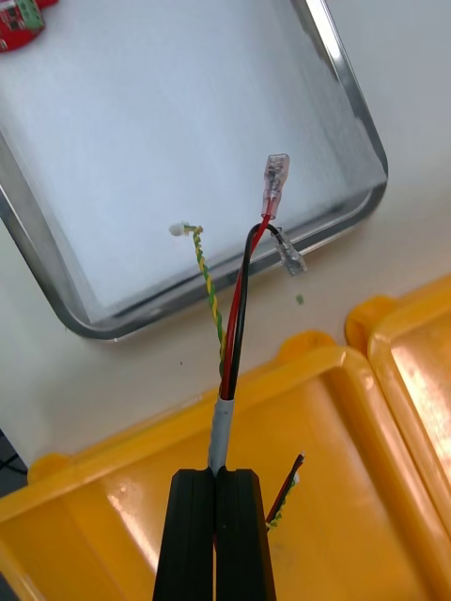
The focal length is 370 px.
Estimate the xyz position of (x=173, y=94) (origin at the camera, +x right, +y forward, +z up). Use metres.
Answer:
(-0.032, 0.268, 0.150)

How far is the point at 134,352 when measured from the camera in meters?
0.31

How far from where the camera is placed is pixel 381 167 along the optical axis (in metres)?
0.24

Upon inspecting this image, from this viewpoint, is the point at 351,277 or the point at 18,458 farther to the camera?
the point at 18,458

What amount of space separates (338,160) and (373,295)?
0.11m

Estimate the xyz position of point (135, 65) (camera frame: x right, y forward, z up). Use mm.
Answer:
(-59, 264, 169)

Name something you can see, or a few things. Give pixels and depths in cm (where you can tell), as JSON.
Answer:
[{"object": "metal tray", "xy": [349, 99], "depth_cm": 24.2}, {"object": "red-and-yellow cable", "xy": [239, 312]}]

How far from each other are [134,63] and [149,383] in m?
0.25

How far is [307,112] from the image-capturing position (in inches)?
10.59

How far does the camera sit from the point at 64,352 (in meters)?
0.31

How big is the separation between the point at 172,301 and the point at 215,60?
17.7 centimetres

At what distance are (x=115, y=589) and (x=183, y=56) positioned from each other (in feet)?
1.50

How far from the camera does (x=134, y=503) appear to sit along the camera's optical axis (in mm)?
330

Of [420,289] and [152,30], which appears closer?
[152,30]

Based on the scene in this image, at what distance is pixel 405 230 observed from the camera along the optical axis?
0.945 feet

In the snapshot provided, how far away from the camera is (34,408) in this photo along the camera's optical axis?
0.32 meters

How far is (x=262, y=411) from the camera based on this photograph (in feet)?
1.03

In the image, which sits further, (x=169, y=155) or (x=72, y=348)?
(x=72, y=348)
